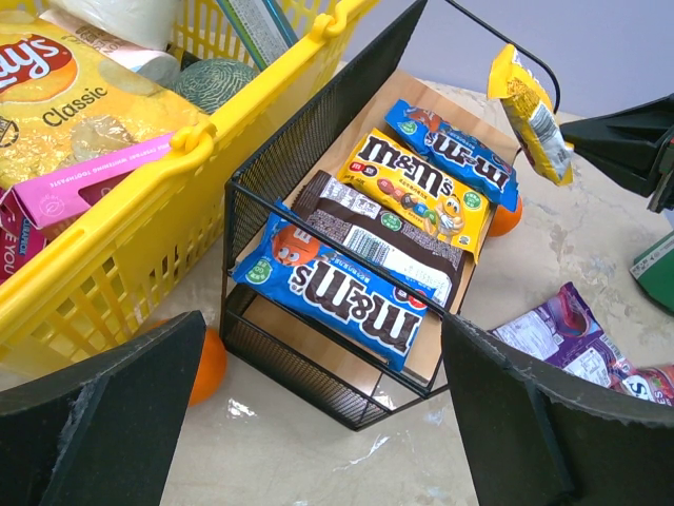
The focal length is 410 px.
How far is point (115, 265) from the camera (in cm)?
23.5
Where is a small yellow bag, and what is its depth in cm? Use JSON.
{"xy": [524, 100], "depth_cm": 29.7}
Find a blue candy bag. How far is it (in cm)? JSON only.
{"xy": [455, 152], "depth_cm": 35.2}
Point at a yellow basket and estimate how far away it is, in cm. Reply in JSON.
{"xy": [80, 299], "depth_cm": 21.9}
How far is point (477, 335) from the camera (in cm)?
11.8
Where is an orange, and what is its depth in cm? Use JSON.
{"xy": [212, 369], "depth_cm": 34.1}
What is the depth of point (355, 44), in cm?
66.7
